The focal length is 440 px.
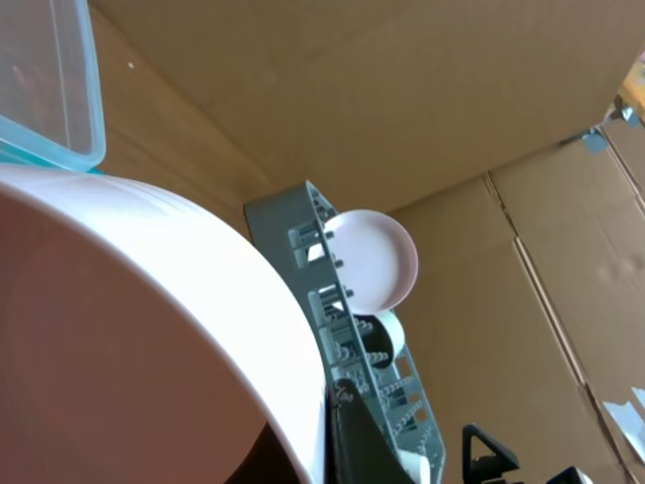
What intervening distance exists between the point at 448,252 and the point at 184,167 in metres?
0.842

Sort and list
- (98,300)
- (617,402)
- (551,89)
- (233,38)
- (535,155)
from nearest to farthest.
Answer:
1. (98,300)
2. (233,38)
3. (551,89)
4. (617,402)
5. (535,155)

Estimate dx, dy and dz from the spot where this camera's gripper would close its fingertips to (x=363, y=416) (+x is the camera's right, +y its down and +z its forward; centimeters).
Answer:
(0.8, -0.5, -2.1)

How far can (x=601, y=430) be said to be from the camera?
0.967m

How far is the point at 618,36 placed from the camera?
79.2 centimetres

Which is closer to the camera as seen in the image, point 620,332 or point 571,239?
point 620,332

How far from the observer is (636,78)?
113.9 cm

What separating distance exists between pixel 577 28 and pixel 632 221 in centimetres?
55.7

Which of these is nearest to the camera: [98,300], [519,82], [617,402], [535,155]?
[98,300]

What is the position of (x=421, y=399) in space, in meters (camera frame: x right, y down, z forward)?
(0.200, 0.320, 0.881)

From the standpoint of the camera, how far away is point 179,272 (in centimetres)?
6.5

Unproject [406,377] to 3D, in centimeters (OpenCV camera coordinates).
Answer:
(17.2, 27.8, 89.5)

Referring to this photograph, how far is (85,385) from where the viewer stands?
0.121 metres

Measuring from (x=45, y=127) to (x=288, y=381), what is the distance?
19.6 centimetres

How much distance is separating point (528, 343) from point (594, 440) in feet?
0.795

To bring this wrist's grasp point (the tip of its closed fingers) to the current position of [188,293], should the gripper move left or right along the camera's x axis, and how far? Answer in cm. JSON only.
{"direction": "left", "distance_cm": 1.8}

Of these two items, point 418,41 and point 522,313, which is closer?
point 418,41

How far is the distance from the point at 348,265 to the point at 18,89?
564 millimetres

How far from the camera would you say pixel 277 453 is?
0.200 feet

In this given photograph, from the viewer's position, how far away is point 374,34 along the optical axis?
2.015 ft

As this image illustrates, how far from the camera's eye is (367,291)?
2.364 feet

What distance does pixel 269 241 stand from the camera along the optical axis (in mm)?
632

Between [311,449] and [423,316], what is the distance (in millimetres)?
1135

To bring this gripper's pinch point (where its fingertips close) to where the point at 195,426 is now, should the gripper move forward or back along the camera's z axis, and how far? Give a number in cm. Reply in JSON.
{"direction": "forward", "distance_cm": 2.3}

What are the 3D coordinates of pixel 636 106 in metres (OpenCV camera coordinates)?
(0.813, -0.350, 1.122)

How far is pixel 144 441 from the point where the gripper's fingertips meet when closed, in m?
0.061

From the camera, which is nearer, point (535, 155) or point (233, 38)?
point (233, 38)
